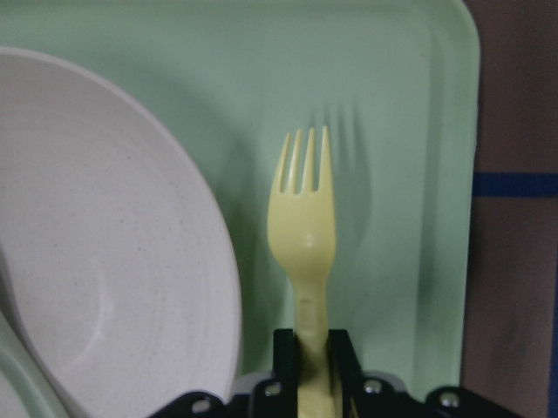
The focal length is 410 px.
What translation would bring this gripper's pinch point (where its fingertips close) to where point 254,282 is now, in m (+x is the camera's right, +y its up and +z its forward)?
(-0.023, 0.026, 0.016)

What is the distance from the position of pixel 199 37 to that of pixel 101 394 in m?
0.165

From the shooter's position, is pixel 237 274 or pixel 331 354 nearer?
pixel 331 354

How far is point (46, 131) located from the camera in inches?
7.09

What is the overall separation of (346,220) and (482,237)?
5.7 cm

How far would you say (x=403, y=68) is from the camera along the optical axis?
168 millimetres

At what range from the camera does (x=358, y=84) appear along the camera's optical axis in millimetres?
170

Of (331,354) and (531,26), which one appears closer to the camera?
(331,354)

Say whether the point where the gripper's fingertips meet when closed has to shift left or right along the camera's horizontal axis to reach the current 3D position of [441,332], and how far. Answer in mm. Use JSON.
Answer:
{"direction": "right", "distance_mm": 55}

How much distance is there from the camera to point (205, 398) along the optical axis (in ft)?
0.351

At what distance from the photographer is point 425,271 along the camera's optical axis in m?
0.170

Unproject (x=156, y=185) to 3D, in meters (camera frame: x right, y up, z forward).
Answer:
(-0.054, 0.011, 0.178)

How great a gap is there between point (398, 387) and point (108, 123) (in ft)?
0.497

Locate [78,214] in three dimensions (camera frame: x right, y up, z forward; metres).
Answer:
(-0.090, -0.002, 0.181)

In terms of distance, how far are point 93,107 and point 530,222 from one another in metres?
0.189

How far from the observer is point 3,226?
0.184 metres

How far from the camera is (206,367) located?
0.569 ft

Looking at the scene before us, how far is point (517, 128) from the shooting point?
167mm

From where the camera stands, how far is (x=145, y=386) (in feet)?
0.595

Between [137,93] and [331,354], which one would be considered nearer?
[331,354]

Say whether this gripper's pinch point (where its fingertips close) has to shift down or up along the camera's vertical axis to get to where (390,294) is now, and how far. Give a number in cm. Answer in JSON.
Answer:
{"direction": "up", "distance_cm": 2.2}

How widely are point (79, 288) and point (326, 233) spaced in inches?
4.54

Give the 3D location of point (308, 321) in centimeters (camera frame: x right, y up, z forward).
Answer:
(1.0, -4.0, 14.5)

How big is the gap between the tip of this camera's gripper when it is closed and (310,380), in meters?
0.021

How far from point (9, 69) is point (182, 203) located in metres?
0.087
